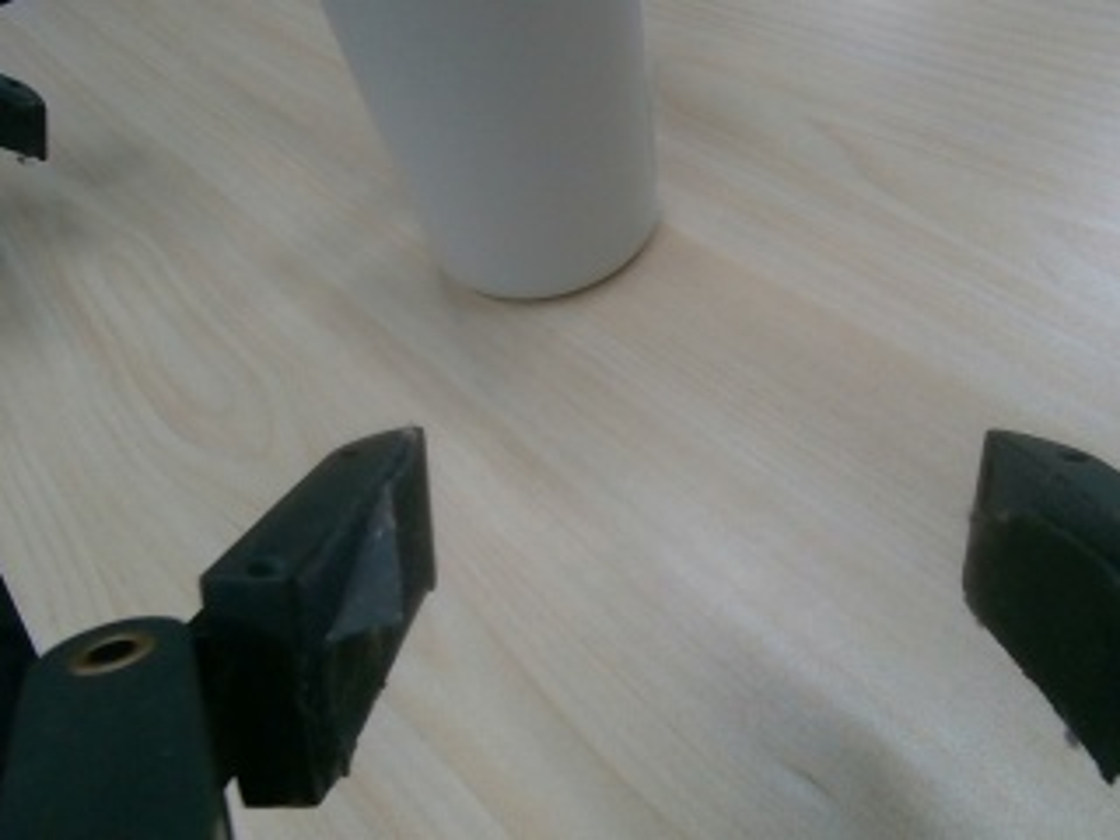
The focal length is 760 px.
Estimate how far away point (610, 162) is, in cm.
19.2
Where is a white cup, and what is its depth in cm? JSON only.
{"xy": [502, 85], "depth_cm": 16.5}
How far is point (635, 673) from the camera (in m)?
0.15
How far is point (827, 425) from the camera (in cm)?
17.7
